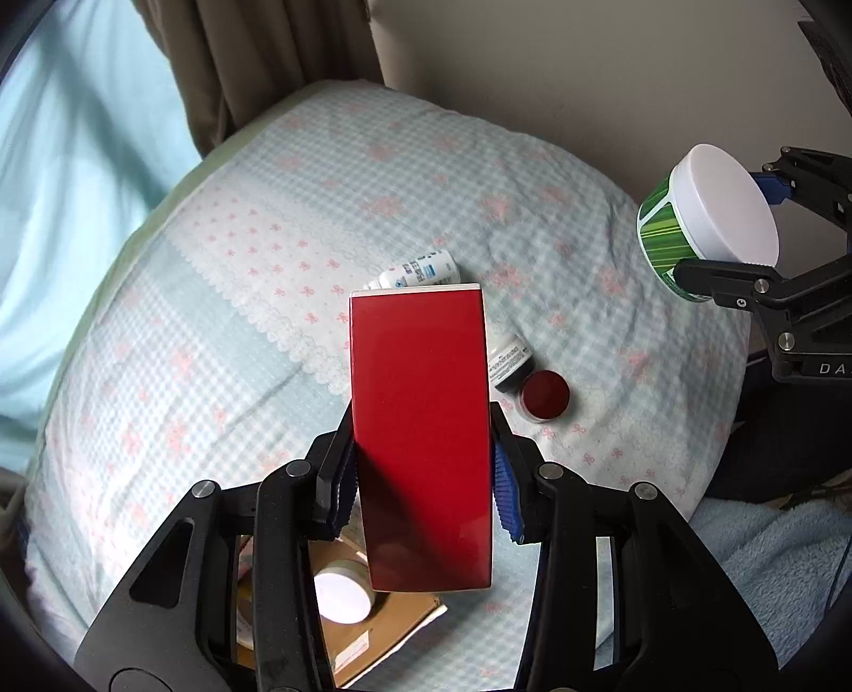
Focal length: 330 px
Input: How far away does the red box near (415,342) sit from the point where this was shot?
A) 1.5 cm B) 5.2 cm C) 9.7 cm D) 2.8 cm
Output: C) 9.7 cm
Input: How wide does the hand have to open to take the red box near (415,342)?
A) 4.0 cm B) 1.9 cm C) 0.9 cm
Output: A) 4.0 cm
